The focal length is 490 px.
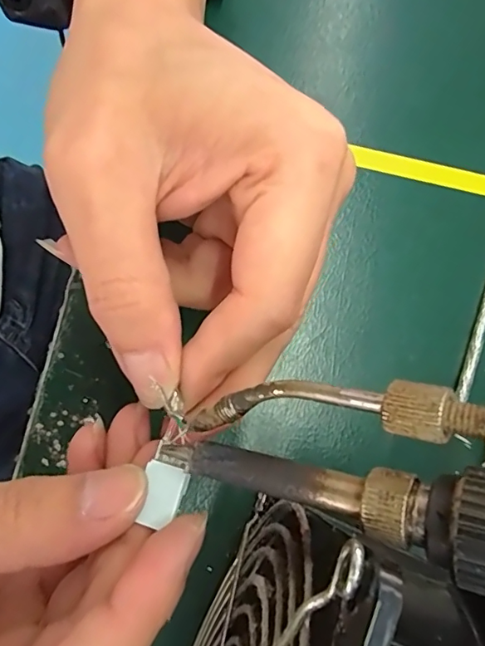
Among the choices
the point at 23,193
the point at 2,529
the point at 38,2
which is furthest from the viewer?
the point at 23,193

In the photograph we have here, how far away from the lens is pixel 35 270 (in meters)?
0.423

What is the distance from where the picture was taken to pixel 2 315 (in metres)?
0.404

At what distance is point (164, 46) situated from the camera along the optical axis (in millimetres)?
125

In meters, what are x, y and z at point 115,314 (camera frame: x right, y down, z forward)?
(-0.032, -0.002, 0.122)

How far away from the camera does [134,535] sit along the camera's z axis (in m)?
0.122

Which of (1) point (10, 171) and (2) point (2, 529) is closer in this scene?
(2) point (2, 529)

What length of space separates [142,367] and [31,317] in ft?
1.083

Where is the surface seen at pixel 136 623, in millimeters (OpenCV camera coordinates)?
(-22, 63, 102)

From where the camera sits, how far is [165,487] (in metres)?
0.123

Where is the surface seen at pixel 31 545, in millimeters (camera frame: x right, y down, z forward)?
(-49, 51, 113)

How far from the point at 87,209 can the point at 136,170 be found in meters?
0.016

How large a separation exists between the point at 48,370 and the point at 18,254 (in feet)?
0.881

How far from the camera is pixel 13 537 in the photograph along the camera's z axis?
112mm

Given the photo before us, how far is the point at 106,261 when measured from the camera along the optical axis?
0.119m

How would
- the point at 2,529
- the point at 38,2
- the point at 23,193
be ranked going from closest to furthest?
the point at 2,529, the point at 38,2, the point at 23,193

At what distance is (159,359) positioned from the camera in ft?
0.419

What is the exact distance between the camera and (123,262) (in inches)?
4.69

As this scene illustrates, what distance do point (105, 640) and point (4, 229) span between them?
1.305 ft

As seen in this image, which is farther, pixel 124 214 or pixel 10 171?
pixel 10 171

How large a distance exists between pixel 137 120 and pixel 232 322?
0.055 metres

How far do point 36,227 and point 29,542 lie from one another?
37.8 cm

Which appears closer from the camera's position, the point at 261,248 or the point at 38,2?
the point at 261,248
